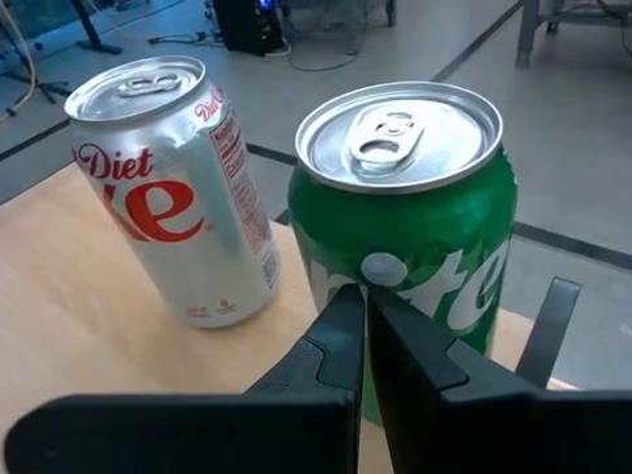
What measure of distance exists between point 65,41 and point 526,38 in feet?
12.910

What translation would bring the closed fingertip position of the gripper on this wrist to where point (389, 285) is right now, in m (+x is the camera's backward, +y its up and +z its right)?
(-0.001, 0.005, 0.004)

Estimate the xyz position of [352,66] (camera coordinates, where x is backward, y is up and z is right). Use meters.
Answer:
(-2.917, 1.172, 0.250)

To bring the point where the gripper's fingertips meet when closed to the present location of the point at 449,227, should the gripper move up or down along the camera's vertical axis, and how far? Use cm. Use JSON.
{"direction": "up", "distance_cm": 2.0}

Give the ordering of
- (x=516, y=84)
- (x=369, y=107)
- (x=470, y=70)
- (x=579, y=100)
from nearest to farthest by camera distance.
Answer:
(x=369, y=107) < (x=579, y=100) < (x=516, y=84) < (x=470, y=70)

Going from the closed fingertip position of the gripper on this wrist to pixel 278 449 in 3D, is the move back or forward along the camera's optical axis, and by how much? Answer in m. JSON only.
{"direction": "back", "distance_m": 0.073}

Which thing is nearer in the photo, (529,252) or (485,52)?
(529,252)

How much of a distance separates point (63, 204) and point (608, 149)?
209.6 cm

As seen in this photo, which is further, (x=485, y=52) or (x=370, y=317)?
(x=485, y=52)

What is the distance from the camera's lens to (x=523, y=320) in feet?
0.661

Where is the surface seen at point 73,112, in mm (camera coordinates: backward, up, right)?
(-159, 46, -89)

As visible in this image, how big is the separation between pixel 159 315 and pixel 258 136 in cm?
227.9

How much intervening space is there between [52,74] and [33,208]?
408.6 cm

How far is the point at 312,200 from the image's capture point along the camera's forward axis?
0.114 m

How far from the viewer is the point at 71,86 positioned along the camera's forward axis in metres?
3.394

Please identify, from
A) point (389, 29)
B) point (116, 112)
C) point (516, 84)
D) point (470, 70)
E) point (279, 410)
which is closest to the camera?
point (279, 410)

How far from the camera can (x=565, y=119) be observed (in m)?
2.016

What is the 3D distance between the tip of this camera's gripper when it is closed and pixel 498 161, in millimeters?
50

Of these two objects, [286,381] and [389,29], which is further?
[389,29]

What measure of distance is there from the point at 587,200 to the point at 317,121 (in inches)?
71.14

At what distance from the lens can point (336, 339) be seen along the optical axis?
74 mm

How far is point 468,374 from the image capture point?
62 millimetres

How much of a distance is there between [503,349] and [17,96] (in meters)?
4.298

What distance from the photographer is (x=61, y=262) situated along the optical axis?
293mm

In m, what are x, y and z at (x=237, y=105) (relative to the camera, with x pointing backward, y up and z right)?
(-2.770, 0.845, -0.503)

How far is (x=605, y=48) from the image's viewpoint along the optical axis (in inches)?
96.94

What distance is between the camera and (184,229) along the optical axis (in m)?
0.177
